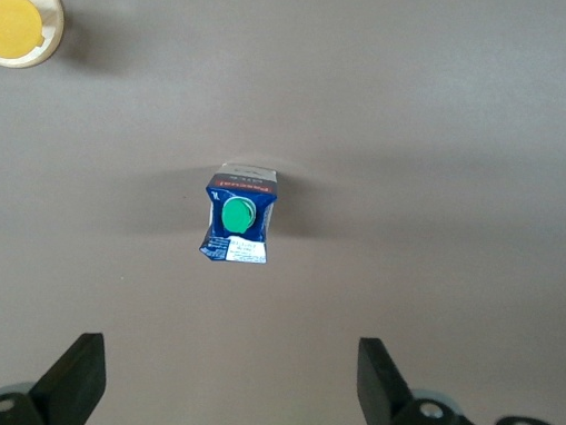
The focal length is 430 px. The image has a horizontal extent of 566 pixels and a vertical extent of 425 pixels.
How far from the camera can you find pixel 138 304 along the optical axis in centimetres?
64.1

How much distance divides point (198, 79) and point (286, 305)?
0.349m

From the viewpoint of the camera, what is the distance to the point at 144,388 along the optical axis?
67.3 cm

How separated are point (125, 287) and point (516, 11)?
2.175ft

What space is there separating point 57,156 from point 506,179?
63.4cm

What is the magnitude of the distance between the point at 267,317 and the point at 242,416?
175mm

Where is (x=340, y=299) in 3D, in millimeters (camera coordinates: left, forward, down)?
(-85, 652, 130)

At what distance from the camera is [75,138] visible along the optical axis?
0.582 metres

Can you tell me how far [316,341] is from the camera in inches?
26.22

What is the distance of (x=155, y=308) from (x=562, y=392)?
646 mm

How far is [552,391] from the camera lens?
2.305 ft

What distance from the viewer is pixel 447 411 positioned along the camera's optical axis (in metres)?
0.110

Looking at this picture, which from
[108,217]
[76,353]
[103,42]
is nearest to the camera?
[76,353]

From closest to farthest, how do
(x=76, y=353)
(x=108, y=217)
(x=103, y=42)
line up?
1. (x=76, y=353)
2. (x=103, y=42)
3. (x=108, y=217)

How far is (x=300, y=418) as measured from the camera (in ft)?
2.285

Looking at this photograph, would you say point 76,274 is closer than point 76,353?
No

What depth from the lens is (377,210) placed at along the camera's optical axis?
623 millimetres

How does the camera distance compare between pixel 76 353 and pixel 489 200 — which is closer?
pixel 76 353

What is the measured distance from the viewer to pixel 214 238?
0.419 m

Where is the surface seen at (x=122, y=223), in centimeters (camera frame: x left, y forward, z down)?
(23.2, 61.2, 1.5)

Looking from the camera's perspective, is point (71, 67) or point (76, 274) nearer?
point (71, 67)

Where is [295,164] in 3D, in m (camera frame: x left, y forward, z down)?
(-0.016, 0.603, -0.068)

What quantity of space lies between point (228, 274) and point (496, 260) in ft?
1.291
